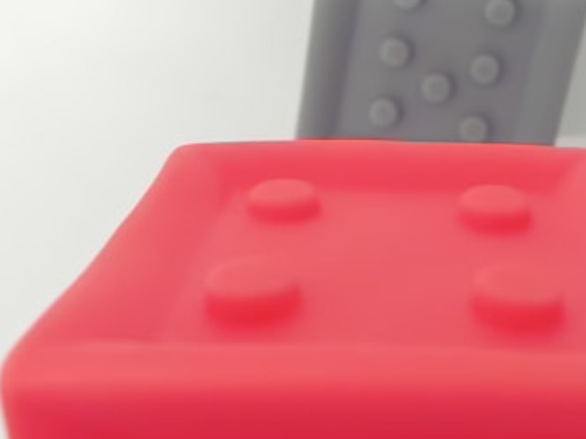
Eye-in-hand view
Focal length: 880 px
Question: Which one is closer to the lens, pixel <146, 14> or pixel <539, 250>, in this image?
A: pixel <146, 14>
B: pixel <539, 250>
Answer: B

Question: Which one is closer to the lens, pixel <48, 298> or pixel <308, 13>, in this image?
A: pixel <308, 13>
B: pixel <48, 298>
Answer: A

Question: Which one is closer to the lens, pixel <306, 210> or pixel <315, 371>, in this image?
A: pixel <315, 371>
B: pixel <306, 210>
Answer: A

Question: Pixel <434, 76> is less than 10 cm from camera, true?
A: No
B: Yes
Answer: A

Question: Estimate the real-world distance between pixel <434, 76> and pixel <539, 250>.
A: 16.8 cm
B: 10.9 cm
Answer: B

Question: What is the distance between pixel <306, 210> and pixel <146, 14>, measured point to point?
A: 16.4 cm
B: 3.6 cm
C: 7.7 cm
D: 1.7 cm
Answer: A

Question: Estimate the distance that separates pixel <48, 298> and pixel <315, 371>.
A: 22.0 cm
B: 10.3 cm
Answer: A

